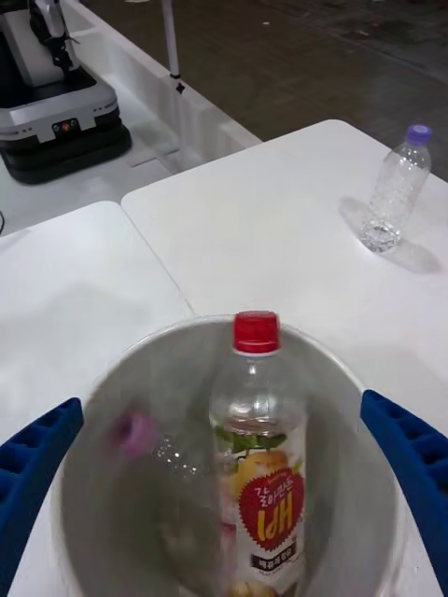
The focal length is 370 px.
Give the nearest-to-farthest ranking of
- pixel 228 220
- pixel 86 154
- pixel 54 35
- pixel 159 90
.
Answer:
pixel 228 220
pixel 54 35
pixel 86 154
pixel 159 90

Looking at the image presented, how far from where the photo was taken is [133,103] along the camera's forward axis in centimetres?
260.8

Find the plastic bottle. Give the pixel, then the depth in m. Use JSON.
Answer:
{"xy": [257, 449], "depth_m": 0.227}

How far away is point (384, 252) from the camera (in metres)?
0.632

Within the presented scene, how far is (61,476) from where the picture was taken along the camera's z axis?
214 millimetres

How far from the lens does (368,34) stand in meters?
3.355

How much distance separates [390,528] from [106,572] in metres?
0.169

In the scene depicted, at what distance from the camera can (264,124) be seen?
233.3cm

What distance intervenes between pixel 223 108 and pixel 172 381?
8.415ft

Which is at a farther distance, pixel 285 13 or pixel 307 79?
pixel 285 13

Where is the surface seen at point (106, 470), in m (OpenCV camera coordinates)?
(-0.080, 0.120, 0.258)

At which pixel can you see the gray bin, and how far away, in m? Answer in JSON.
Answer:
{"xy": [359, 486], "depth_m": 0.243}

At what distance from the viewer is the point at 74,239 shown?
0.665 m

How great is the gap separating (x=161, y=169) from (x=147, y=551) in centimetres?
211.2

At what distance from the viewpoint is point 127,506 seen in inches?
11.07

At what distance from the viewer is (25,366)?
512 millimetres

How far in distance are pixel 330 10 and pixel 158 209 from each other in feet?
14.436

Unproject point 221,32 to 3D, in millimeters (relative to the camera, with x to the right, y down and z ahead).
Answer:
(15, -2537, 3409)

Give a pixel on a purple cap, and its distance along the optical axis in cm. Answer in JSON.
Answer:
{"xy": [419, 135], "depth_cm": 47.8}

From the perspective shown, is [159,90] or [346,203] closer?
[346,203]

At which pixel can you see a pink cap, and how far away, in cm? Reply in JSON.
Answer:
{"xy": [138, 434], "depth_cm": 26.7}
